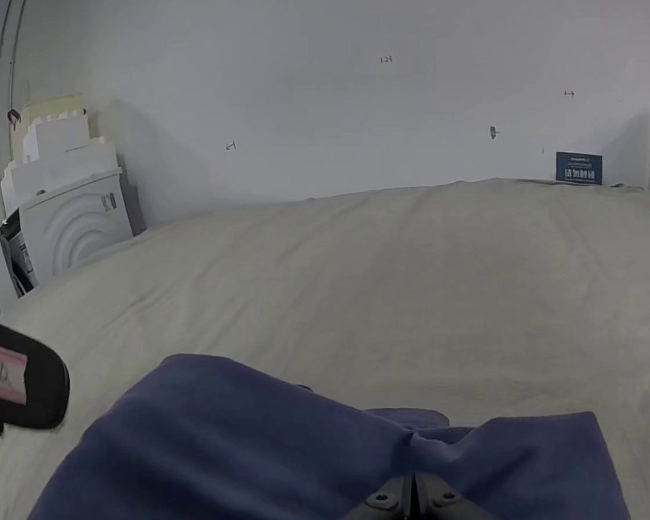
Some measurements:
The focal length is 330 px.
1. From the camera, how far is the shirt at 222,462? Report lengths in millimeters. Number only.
131
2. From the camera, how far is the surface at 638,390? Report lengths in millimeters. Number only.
113
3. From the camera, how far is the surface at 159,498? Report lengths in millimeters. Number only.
118
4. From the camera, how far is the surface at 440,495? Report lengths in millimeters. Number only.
69
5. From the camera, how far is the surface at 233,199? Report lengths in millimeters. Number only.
1392
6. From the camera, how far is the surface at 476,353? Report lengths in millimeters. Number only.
185
